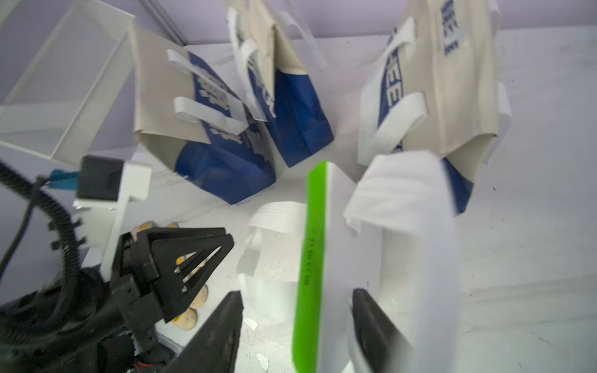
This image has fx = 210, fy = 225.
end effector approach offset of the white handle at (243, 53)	23.7 centimeters
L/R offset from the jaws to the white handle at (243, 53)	left: 6.7 centimeters
